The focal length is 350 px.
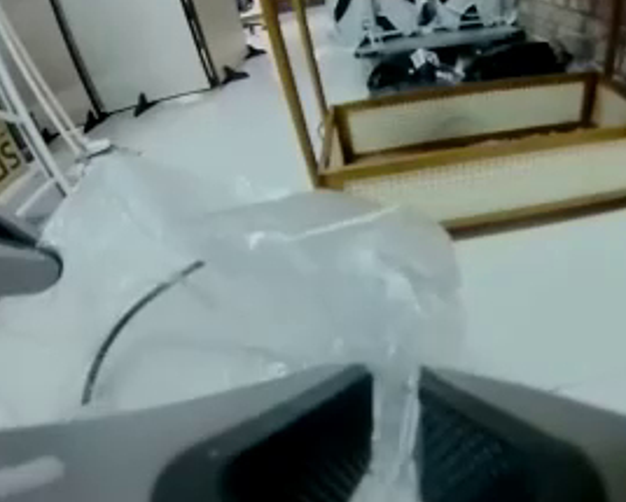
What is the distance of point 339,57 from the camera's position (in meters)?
1.80

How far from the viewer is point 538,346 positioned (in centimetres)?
41.8

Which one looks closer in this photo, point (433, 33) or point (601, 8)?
point (601, 8)

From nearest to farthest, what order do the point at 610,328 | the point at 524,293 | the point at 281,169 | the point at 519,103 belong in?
the point at 610,328 → the point at 524,293 → the point at 519,103 → the point at 281,169

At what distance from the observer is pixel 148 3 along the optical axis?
5.191 ft

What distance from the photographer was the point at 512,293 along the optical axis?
490 mm

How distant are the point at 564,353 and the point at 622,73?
2.190 ft

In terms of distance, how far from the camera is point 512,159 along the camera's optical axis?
0.47 m

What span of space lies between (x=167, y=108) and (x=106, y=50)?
571mm

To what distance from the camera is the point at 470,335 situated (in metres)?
0.47

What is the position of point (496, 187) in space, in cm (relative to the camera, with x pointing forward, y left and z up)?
(50.6, -29.1, 9.7)

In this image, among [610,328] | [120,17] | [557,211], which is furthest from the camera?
[120,17]

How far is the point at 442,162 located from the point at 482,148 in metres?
0.06

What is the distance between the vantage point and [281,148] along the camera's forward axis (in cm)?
107.8

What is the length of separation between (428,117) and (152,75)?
5.991ft

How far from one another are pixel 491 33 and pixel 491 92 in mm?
620

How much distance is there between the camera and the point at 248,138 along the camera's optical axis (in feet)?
3.95

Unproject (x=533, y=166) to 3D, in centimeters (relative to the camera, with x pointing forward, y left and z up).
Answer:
(47.2, -34.3, 12.7)

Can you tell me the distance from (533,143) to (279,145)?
80.8 cm

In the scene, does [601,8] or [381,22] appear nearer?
[601,8]

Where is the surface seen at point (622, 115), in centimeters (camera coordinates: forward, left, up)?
(52.2, -63.5, 27.0)

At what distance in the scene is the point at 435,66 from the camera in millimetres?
961

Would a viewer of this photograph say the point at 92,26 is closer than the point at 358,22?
No
